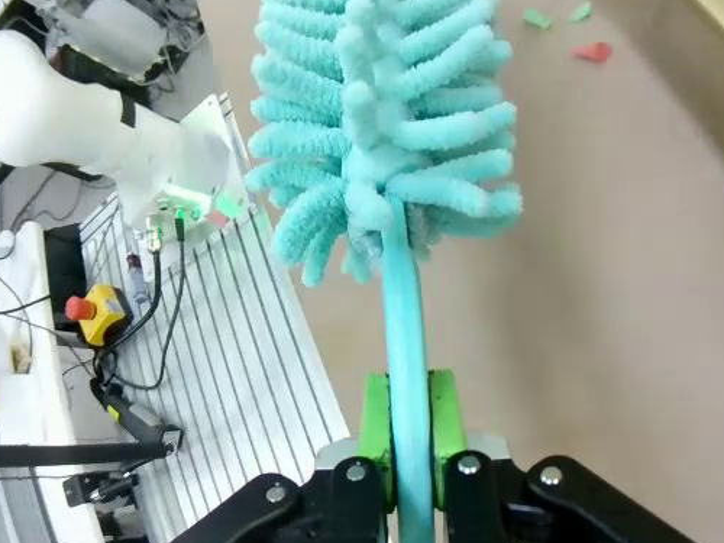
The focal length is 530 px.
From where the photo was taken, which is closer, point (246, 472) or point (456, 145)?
point (456, 145)

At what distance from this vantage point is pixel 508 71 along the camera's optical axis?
1.363 feet

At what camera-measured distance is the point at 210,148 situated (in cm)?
70.1

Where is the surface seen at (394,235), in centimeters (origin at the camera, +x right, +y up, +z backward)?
(0.9, 1.0, -13.9)

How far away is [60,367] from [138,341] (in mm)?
147

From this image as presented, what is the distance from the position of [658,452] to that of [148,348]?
27.75 inches

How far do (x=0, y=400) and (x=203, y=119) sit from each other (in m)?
0.642

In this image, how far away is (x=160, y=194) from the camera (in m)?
0.668

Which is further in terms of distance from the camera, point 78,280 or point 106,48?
point 106,48

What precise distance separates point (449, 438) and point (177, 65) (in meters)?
2.144

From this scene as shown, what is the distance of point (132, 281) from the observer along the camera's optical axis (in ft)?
2.645

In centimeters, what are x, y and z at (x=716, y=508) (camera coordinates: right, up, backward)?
(25.1, -16.8, -28.5)

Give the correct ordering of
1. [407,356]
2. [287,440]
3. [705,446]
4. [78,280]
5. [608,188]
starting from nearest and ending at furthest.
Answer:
1. [407,356]
2. [705,446]
3. [608,188]
4. [287,440]
5. [78,280]

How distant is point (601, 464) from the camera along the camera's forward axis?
13.18 inches

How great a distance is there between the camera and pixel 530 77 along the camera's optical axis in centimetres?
40.5

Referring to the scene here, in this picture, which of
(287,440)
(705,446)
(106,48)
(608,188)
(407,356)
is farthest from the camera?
(106,48)

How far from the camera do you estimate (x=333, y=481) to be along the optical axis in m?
0.103

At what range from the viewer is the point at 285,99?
144mm

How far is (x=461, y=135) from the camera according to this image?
130mm

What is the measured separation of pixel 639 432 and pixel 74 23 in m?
2.063

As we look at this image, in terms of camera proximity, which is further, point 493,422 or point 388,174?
point 493,422

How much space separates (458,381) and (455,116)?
30.0 cm

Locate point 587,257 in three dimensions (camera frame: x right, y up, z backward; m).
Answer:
(0.166, 0.010, -0.364)
